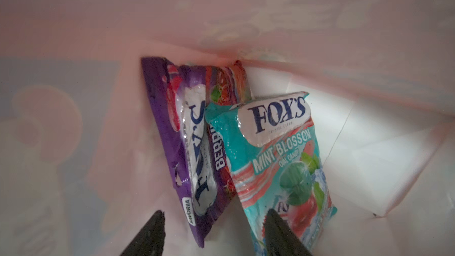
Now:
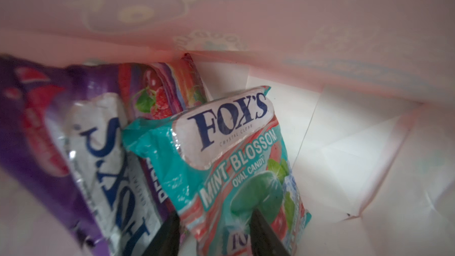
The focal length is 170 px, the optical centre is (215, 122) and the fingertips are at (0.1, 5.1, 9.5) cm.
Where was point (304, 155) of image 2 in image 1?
[334, 155]
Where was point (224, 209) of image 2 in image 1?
[274, 180]
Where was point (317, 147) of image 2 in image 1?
[348, 150]
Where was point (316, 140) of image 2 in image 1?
[348, 143]
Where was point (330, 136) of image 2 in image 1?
[362, 140]
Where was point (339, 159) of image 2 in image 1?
[369, 162]
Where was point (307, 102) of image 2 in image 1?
[342, 109]
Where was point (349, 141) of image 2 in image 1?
[380, 146]
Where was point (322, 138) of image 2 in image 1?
[354, 142]
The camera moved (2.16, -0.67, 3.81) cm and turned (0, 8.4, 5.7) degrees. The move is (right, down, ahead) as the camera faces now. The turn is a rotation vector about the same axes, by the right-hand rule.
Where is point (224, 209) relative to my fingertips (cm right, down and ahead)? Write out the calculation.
Match in image 1: (274, 180)
Lens distortion: small
With the camera's turn undone = (274, 180) rotated by (0, -8.4, -5.7) degrees = (252, 173)
Parallax in y = 173 - 209 = -36 px
Pixels from centre = 173 - 122 = 51 px
Depth = (focal length * move down - pixels from centre * move ahead) / parallax = (170 * (-0.67) - 51 * 3.81) / (-36) = (-113.9 - 194.31) / (-36) = -308.21 / (-36) = 8.6 cm
Right of the camera: about 0.5 cm
Down from the camera: about 4.1 cm
Offset = (right, down, depth) - fingertips = (0.5, 4.1, 8.6) - (0.1, 5.1, 9.5) = (0.4, -1.0, -0.9) cm
Between the fingers? maybe
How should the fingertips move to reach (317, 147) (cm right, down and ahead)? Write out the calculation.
Match in image 1: (348, 150)
Lens distortion: small
With the camera's turn undone = (348, 150) rotated by (0, -8.4, -5.7) degrees = (314, 136)
Parallax in y = 136 - 147 = -11 px
Pixels from centre = 136 - 122 = 14 px
Depth = (focal length * move down - pixels from centre * move ahead) / parallax = (170 * (-0.67) - 14 * 3.81) / (-11) = (-113.9 - 53.34) / (-11) = -167.24 / (-11) = 15.2 cm
Right of the camera: about 9.2 cm
Down from the camera: about 2.1 cm
Offset = (right, down, depth) - fingertips = (9.2, 2.1, 15.2) - (0.1, 5.1, 9.5) = (9.1, -3.0, 5.7) cm
Between the fingers? no
